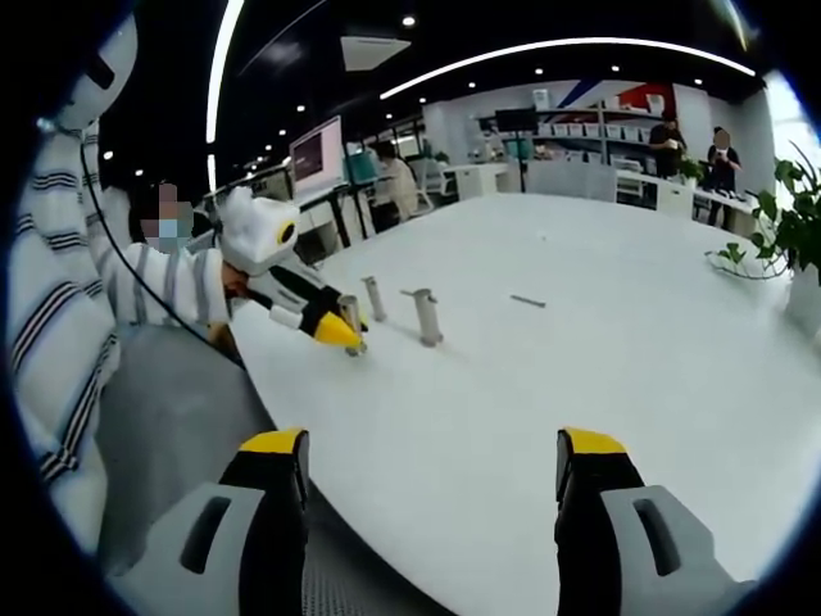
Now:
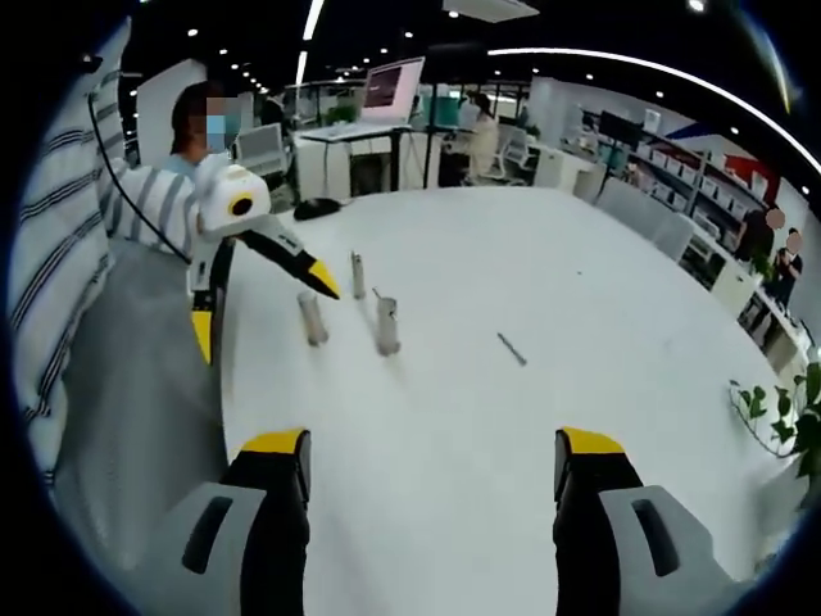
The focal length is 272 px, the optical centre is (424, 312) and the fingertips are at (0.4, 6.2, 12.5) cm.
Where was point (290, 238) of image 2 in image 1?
[312, 274]
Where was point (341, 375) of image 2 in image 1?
[403, 373]
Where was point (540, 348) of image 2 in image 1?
[550, 292]
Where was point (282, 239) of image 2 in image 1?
[307, 274]
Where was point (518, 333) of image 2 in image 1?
[526, 289]
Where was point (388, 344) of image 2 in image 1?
[432, 336]
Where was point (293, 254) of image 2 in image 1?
[319, 288]
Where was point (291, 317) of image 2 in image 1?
[330, 350]
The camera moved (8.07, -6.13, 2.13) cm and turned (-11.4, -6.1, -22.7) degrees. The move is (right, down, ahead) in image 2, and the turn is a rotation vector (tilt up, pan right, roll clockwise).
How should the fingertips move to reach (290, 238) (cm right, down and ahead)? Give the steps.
Same point in image 1: (312, 274)
Lens distortion: too large to triangulate
Estimated depth ≈ 27.4 cm
Right of the camera ≈ -15.1 cm
Down from the camera ≈ -8.5 cm
Offset = (right, down, depth) − fingertips = (-15.1, -8.5, 27.4) − (0.4, 6.2, 12.5) = (-15.5, -14.7, 14.9) cm
Would closing now pinch that exact spot? no
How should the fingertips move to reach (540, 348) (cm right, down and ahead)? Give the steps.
Same point in image 1: (550, 292)
Lens distortion: small
Corrected for the turn = (550, 292) rotated by (11.4, 6.1, 22.7) degrees = (598, 296)
Parallax in x = 598 − 540 = 58 px
Pixels from centre = 598 − 424 = 174 px
Depth = (focal length × move right − pixels from centre × move ahead) / parallax = (272 × 8.07 − 174 × 2.13) / 58 = (2195.04 − 370.62) / 58 = 1824.42 / 58 = 31.5 cm
Right of the camera ≈ 14.6 cm
Down from the camera ≈ 4.4 cm
Offset = (right, down, depth) − fingertips = (14.6, 4.4, 31.5) − (0.4, 6.2, 12.5) = (14.2, -1.8, 19.0) cm
Would closing now pinch that exact spot? no
